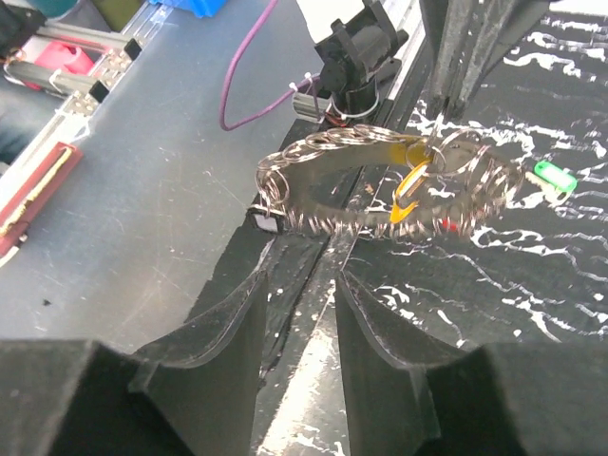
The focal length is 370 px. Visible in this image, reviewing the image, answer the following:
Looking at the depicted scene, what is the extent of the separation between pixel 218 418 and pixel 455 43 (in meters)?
0.13

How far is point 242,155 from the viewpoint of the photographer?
0.55 m

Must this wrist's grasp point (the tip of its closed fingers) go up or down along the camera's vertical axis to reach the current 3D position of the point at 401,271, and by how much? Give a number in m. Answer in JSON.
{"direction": "down", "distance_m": 0.026}

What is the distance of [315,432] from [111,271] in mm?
348

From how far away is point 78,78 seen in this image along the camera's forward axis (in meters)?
0.68

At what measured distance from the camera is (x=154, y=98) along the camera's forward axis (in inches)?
25.61

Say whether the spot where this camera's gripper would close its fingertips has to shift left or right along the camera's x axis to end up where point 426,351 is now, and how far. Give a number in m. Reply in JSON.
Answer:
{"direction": "right", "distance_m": 0.025}

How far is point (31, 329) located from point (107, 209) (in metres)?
0.19

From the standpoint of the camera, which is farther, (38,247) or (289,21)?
(289,21)

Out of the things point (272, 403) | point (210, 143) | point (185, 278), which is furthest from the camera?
point (210, 143)

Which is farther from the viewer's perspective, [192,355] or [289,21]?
[289,21]

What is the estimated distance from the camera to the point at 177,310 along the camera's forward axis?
47.3 centimetres

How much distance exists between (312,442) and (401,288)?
0.19 metres

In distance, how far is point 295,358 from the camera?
1.381 ft

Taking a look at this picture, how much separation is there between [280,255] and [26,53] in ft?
2.46

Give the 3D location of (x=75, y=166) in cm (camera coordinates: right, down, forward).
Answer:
(-38.6, -11.0, 62.2)

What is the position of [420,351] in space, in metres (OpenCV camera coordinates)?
(0.022, 0.023, 0.072)

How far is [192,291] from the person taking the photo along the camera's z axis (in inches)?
18.85

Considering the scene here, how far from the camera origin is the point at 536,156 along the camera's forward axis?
455 mm

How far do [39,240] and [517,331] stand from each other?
665 mm

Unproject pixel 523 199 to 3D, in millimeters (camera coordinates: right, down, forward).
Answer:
(259, -39, 436)

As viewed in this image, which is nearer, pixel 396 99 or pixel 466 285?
pixel 466 285

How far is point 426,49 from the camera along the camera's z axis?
56.7 centimetres

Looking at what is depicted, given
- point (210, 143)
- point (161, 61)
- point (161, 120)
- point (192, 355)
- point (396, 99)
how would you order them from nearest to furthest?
point (192, 355) → point (396, 99) → point (210, 143) → point (161, 120) → point (161, 61)

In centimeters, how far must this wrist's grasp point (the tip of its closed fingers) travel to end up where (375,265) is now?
30.6

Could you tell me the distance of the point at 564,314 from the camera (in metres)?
0.38

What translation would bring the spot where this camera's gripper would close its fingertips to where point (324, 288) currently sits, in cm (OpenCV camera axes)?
(2.6, 4.9, 30.3)
